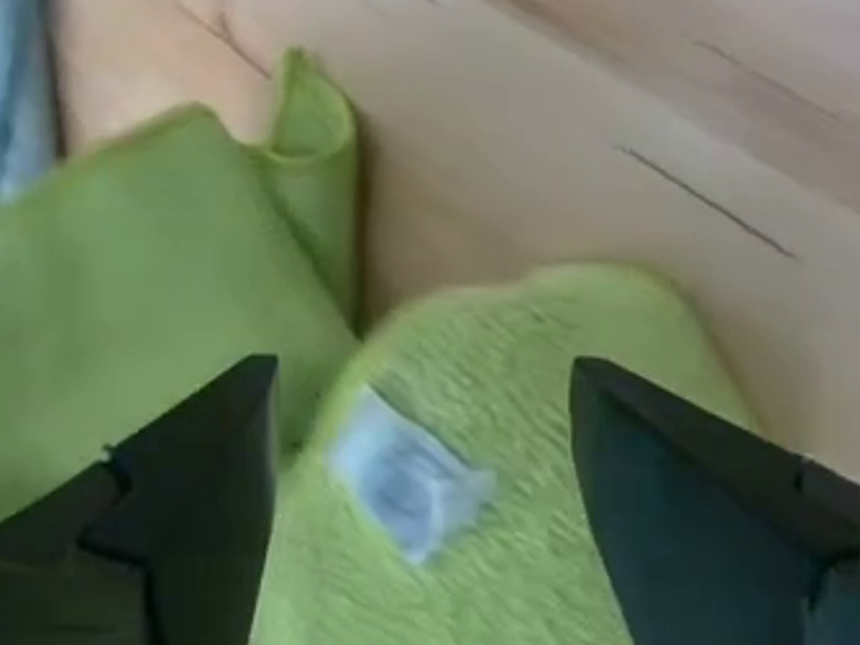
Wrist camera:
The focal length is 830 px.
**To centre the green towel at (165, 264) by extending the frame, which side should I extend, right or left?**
left

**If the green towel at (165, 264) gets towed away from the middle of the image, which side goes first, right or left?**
left

